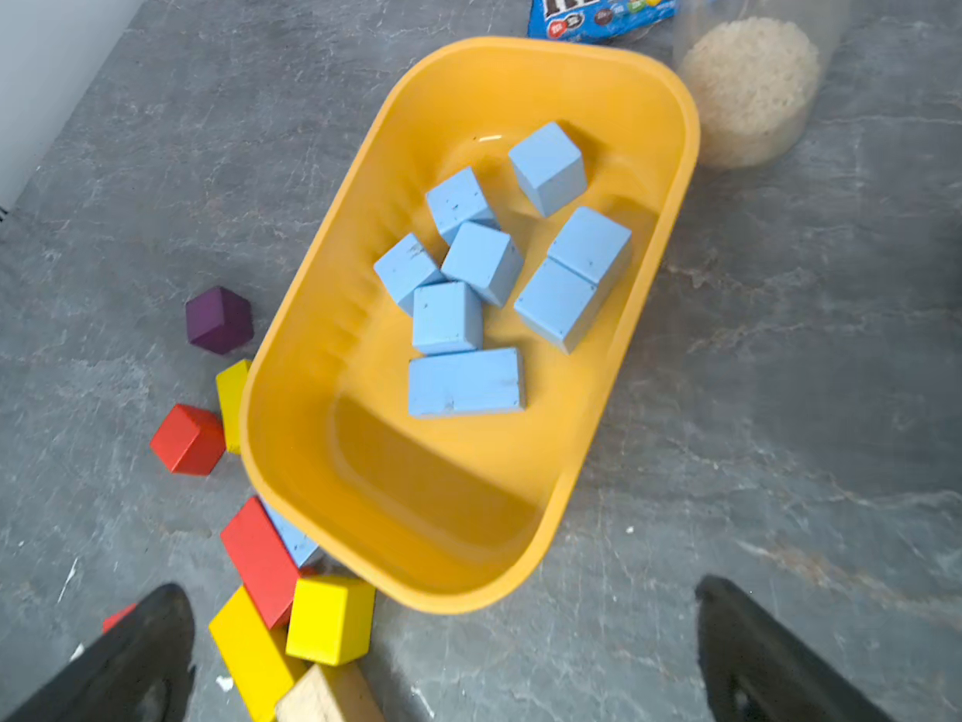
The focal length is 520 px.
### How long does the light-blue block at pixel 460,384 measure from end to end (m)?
Probably 0.062 meters.

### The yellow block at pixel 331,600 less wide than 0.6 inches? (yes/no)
no

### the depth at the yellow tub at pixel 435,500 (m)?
The depth is 0.272 meters.

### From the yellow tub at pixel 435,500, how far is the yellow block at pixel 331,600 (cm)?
Looks like 6.5 centimeters.

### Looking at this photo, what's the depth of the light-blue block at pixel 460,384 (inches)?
Its depth is about 10.7 inches.

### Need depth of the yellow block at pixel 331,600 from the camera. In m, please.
Estimated at 0.246 meters.

